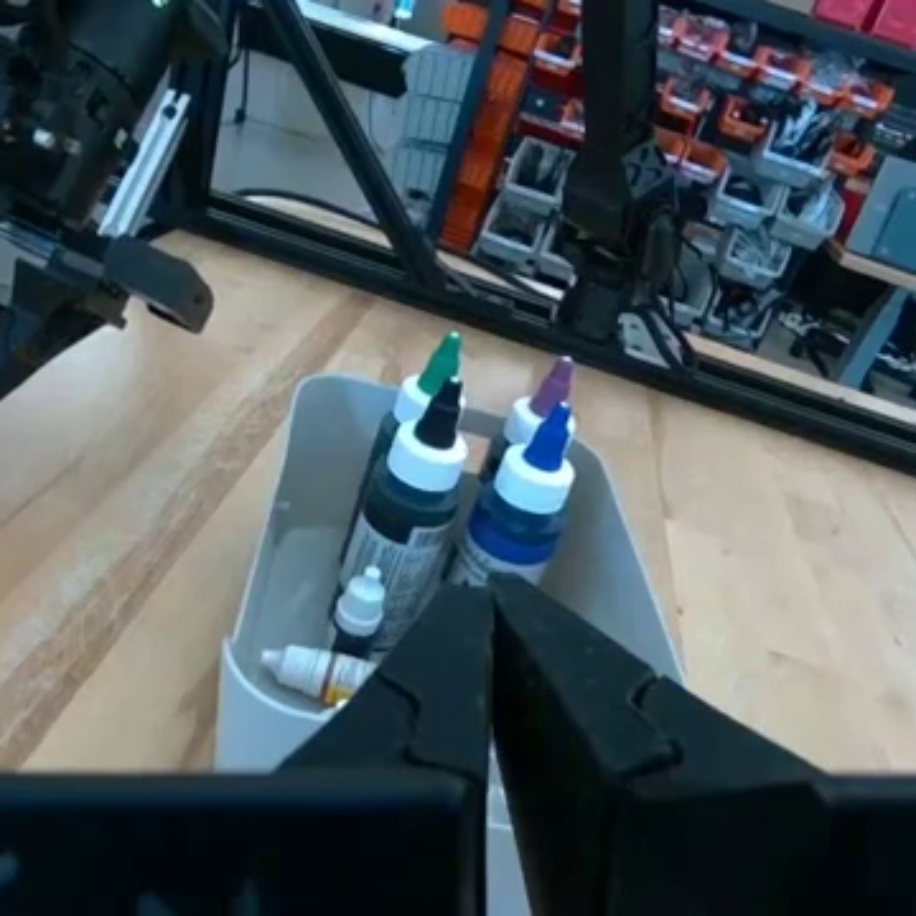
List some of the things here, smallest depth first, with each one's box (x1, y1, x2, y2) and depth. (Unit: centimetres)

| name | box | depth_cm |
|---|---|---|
| black-capped bottle | [341, 379, 468, 651] | 30.1 |
| blue-capped bottle | [448, 402, 575, 585] | 30.3 |
| gray plastic bin | [216, 374, 682, 916] | 32.4 |
| orange storage bin | [753, 46, 812, 92] | 191.3 |
| orange storage bin | [845, 79, 896, 120] | 192.8 |
| gray storage bin | [751, 122, 832, 188] | 197.4 |
| orange storage bin | [718, 94, 768, 145] | 198.2 |
| orange storage bin | [829, 132, 875, 178] | 200.4 |
| gray storage bin | [768, 188, 845, 249] | 202.6 |
| gray storage bin | [707, 173, 789, 229] | 202.7 |
| gray storage bin | [718, 229, 791, 290] | 207.0 |
| gray storage bin | [402, 43, 476, 102] | 251.1 |
| gray storage bin | [402, 94, 461, 145] | 260.8 |

